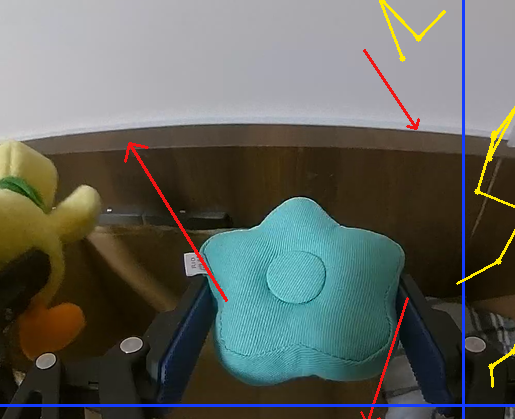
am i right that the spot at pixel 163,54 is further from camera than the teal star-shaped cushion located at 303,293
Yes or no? Yes
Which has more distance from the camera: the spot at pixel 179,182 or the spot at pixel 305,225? The spot at pixel 179,182
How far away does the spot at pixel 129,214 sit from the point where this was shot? 28.5 cm
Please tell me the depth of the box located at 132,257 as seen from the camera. 24.4 cm
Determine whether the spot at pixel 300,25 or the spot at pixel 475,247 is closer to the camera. The spot at pixel 300,25
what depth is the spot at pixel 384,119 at 25.5 cm
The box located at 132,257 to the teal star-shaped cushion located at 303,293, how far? 18.8 cm
